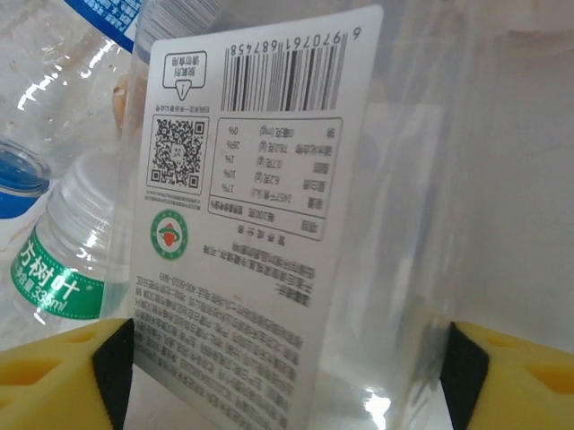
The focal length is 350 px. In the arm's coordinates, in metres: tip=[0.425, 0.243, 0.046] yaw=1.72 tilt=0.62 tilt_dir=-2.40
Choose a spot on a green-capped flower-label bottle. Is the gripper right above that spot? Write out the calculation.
Green-capped flower-label bottle: pixel (58, 269)
Spot straight below the gripper: (290, 340)
Offset right in the picture ≈ -0.073 m
Offset up in the picture ≈ 0.017 m
Picture right, in the arm's axes = (cos(yaw), sin(yaw)) = (cos(1.72), sin(1.72)) = (-0.149, 0.989)
Picture up, in the arm's axes = (-sin(yaw), cos(yaw)) = (-0.989, -0.149)
Move = offset right * picture right + offset up * picture up = -0.073 * (-0.149, 0.989) + 0.017 * (-0.989, -0.149) = (-0.006, -0.075) m
Goal = tip + move = (0.425, 0.243) + (-0.006, -0.075) = (0.419, 0.168) m
Distance to move = sqrt((-0.006)^2 + (-0.075)^2) = 0.075 m
Lined up (within 0.02 m)? 0.075 >= 0.02, so no
